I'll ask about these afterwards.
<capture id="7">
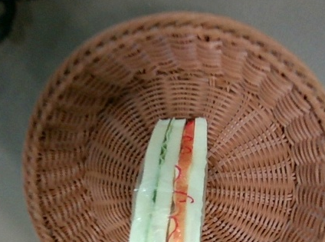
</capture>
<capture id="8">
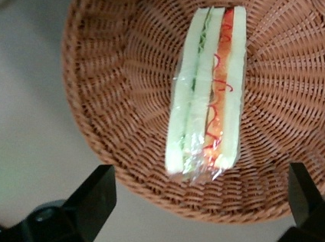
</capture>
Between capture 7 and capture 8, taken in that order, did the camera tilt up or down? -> Down.
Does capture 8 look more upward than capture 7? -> No.
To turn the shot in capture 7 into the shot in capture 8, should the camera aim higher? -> No.
